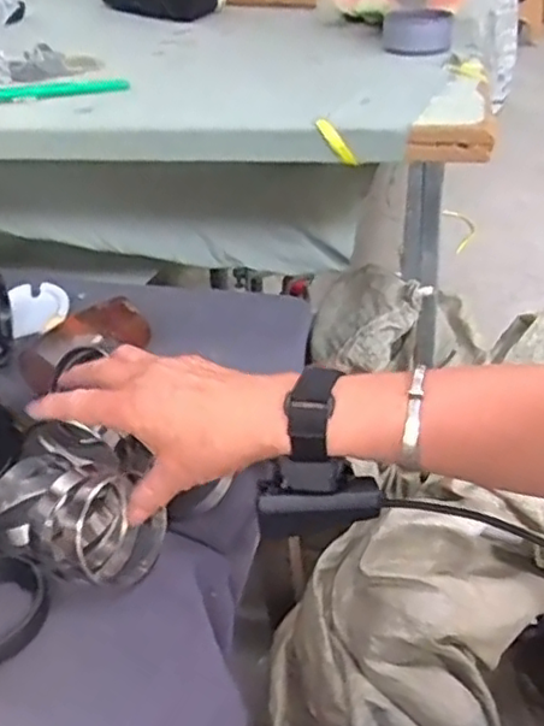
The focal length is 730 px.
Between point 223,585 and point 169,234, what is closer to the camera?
point 223,585

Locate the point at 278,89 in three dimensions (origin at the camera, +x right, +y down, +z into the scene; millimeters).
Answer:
(8, -287, 795)

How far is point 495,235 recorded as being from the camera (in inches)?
66.24

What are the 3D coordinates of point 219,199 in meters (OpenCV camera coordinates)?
(-0.048, -0.154, 0.710)

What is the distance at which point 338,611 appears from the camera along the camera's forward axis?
62.6 centimetres

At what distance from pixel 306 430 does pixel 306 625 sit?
29.8 cm

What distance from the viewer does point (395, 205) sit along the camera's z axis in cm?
179.4

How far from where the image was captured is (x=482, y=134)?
1.733 feet

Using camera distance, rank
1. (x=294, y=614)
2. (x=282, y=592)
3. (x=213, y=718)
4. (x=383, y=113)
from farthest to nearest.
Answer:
(x=282, y=592) > (x=383, y=113) > (x=294, y=614) > (x=213, y=718)

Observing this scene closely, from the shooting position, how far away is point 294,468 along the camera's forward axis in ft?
1.293

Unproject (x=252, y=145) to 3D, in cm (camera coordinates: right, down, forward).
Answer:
(-1.4, -16.3, 56.3)

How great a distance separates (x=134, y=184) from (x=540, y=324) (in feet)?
2.224

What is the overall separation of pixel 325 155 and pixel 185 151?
10.7 cm

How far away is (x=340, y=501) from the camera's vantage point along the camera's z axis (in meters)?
0.393

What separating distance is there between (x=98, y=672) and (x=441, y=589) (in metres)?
0.300

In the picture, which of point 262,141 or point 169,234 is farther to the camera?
point 169,234

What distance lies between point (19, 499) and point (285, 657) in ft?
0.947

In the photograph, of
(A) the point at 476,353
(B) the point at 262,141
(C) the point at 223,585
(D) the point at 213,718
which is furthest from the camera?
(A) the point at 476,353

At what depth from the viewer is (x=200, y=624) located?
16.74 inches

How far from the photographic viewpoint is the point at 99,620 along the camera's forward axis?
427 millimetres

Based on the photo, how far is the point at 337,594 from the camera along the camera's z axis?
63.6 cm

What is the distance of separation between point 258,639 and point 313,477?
65.4 centimetres

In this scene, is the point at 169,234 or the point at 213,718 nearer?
the point at 213,718
